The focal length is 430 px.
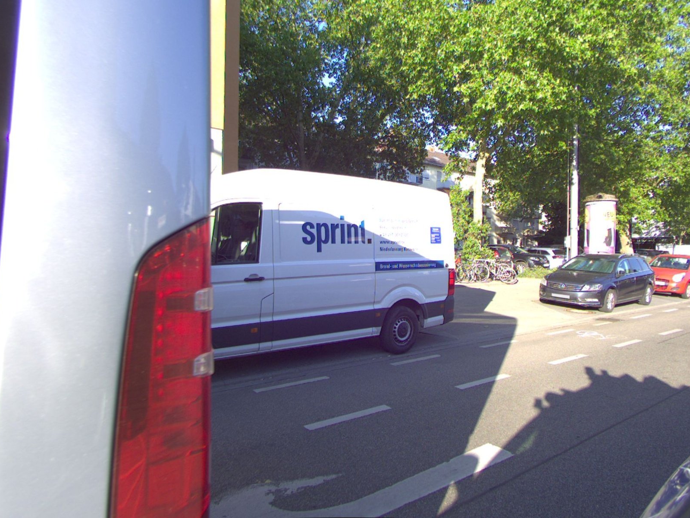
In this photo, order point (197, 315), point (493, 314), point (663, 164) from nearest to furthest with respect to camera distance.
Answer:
point (197, 315) → point (493, 314) → point (663, 164)

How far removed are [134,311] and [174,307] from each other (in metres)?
0.40

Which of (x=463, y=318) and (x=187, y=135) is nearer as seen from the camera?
(x=187, y=135)

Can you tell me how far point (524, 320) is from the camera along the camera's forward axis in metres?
9.38

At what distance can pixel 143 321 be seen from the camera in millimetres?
4644

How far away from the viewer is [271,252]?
5.27 m

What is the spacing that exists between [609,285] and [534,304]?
1.89 meters

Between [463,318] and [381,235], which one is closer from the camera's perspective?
[381,235]

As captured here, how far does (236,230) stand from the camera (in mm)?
6040

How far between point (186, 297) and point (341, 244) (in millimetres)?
2112

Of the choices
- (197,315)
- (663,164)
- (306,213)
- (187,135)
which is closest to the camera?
(187,135)

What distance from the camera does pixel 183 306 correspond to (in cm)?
468

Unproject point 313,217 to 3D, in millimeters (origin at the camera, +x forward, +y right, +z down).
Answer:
(5625, -412, -522)

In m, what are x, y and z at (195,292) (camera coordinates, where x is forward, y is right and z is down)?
(4.75, -1.66, 0.36)

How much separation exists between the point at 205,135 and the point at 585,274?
12.3 metres

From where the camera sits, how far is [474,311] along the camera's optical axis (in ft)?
33.0

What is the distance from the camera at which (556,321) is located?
9.42m

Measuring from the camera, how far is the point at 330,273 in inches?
224

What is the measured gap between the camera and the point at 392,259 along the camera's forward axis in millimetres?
6326

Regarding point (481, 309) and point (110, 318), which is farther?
point (481, 309)

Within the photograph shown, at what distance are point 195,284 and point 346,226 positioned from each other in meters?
2.11

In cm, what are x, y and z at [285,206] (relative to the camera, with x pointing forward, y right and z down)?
(541, -76, -63)

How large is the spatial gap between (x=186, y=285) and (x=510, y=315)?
7484mm
